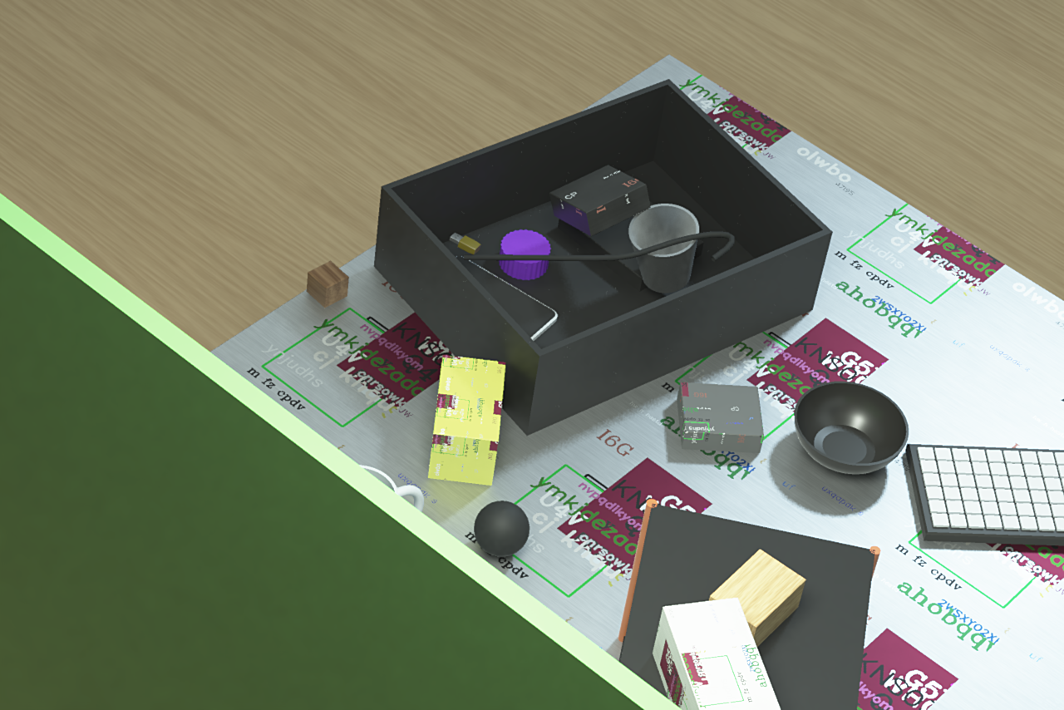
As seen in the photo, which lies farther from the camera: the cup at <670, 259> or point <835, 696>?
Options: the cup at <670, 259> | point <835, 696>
the cup at <670, 259>
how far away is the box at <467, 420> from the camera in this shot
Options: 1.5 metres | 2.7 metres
2.7 metres
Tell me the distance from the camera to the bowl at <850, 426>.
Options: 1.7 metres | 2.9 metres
2.9 metres
